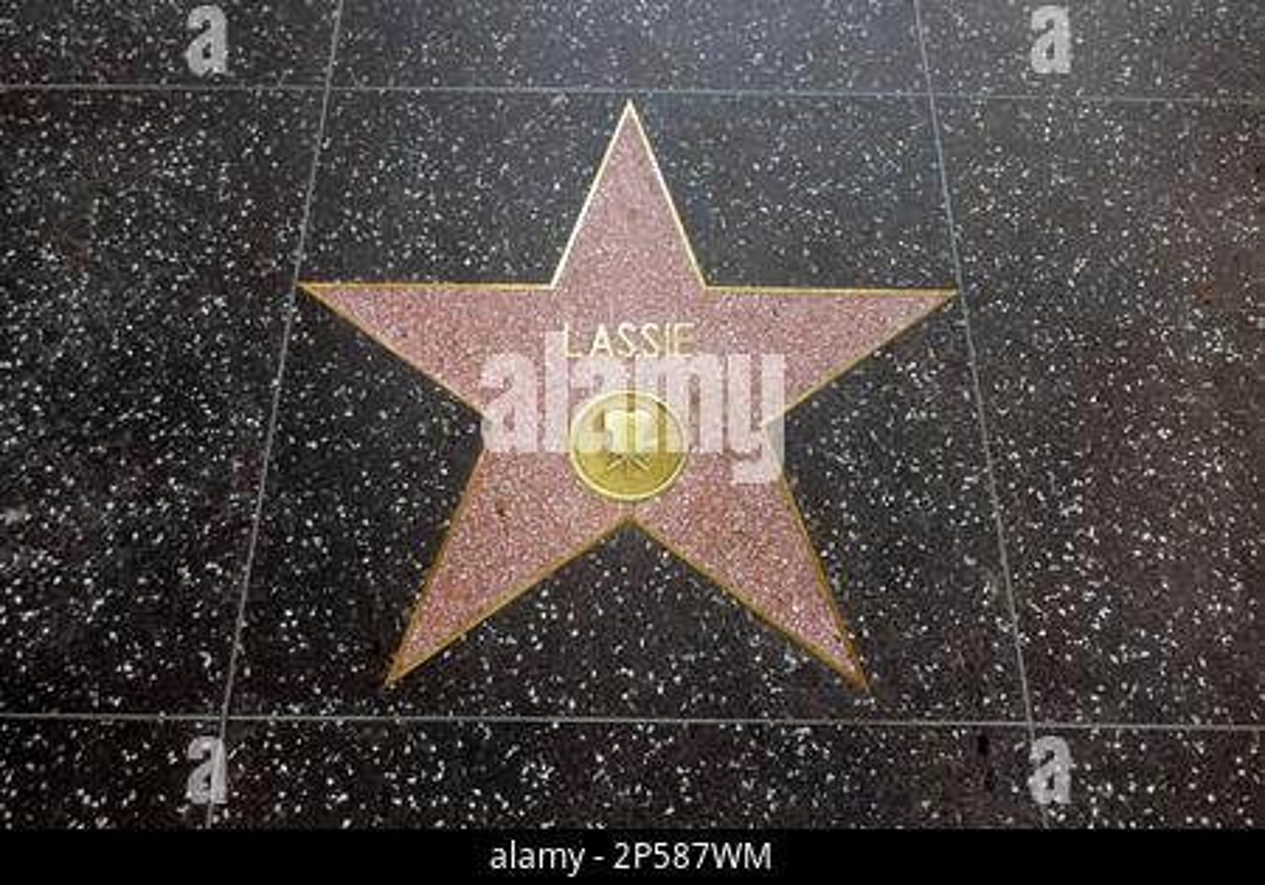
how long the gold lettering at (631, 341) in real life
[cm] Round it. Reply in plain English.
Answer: In the real world, the longest dimension of the gold lettering at (631, 341) is about 18 cm.
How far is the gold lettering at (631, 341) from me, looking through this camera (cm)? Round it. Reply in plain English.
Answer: The range from the camera to the gold lettering at (631, 341) is 205 cm.
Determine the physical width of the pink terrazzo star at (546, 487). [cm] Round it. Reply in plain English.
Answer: Width-wise, the pink terrazzo star at (546, 487) comes in at 87 cm.
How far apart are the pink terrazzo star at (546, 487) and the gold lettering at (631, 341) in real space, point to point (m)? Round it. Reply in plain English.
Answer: The actual distance between the pink terrazzo star at (546, 487) and the gold lettering at (631, 341) is close to 0.24 m.
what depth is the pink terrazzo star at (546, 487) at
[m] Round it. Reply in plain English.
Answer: Measured from the camera, the pink terrazzo star at (546, 487) is 1.96 m away.
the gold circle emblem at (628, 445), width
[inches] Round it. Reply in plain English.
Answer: The width of the gold circle emblem at (628, 445) is 6 in.
